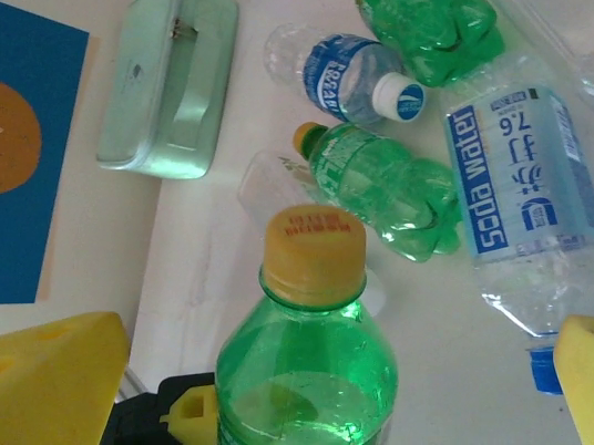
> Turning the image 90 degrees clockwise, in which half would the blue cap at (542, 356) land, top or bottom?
bottom
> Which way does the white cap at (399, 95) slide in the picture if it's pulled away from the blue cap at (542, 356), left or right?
left
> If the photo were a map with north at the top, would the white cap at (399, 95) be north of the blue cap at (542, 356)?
yes
